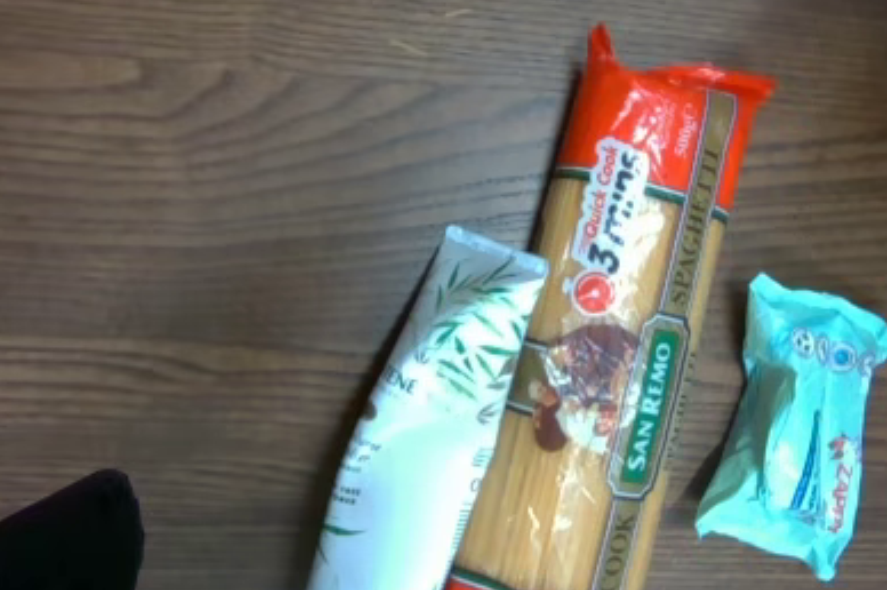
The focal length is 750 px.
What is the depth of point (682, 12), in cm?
36.7
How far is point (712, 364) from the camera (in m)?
0.360
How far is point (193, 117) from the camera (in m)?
0.329
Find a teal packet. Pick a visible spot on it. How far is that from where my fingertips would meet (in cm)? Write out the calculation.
Where the fingertips would meet: pixel (514, 514), depth ≈ 9.5 cm
Teal packet: pixel (780, 501), depth ≈ 30.9 cm
Forward = object depth - fingertip depth = 30.9 - 9.5 = 21.4 cm
Right of the fingertips ≈ 10.9 cm
Down from the fingertips ≈ 7.1 cm
Straight-line distance = √(forward² + right² + down²) = √(21.4² + 10.9² + 7.1²) = 25.0 cm
